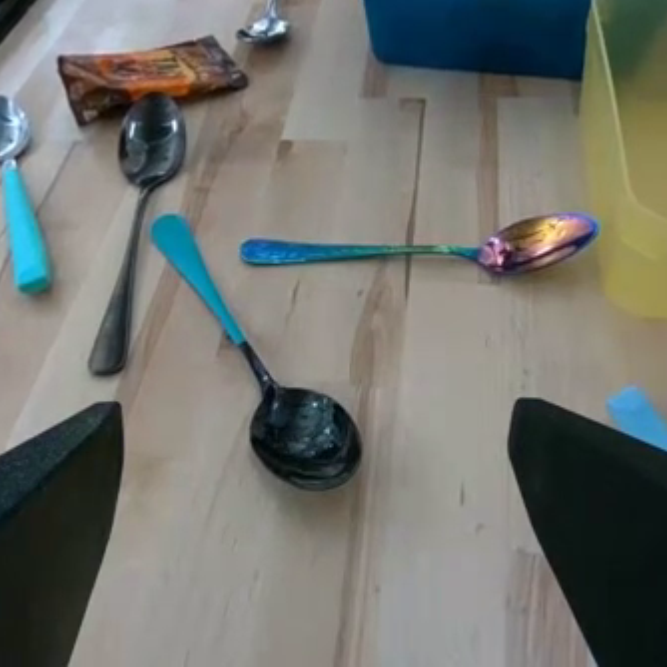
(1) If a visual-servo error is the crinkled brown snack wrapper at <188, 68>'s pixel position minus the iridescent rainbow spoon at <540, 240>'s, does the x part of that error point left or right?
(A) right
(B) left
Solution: (B)
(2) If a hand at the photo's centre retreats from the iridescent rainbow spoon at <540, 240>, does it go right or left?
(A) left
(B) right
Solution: (A)
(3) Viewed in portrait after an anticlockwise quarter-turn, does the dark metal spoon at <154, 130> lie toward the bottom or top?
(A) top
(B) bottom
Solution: (B)
